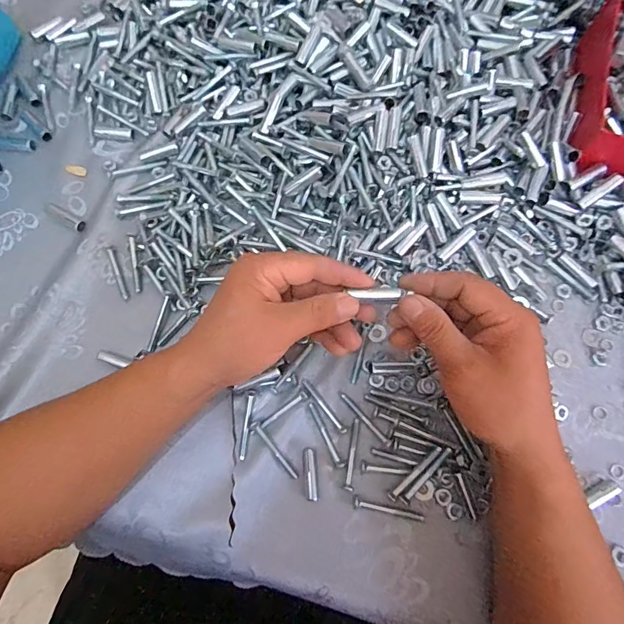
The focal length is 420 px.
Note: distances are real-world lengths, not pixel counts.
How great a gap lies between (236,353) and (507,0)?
1.608 ft

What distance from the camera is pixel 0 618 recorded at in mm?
915

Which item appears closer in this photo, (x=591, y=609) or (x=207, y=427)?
(x=591, y=609)

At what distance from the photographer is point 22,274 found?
39.1 cm

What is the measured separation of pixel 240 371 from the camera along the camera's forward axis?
0.29 metres

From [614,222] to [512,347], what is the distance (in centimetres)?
21.4

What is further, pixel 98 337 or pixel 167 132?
pixel 167 132

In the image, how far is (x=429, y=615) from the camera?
0.32m

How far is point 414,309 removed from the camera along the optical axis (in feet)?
0.92

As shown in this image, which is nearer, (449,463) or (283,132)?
(449,463)

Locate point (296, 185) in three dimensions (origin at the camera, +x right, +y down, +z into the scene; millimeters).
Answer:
(-15, -119, 397)

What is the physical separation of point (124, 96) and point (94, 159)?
0.08m

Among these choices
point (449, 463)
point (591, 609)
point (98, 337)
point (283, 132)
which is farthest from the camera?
point (283, 132)

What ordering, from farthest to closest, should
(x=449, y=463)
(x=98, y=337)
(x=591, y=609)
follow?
(x=98, y=337)
(x=449, y=463)
(x=591, y=609)

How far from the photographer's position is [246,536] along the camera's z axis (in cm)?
33.1

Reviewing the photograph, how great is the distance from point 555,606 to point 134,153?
504mm

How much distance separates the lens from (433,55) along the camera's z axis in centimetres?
44.6

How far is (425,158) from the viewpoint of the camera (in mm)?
396

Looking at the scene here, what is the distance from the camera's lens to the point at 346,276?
29.7 centimetres

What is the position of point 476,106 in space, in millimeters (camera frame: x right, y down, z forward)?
(153, -192, 396)

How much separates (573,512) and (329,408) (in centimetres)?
18.1

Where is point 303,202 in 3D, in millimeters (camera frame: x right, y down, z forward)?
(-8, -105, 409)

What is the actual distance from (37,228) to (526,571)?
0.49m
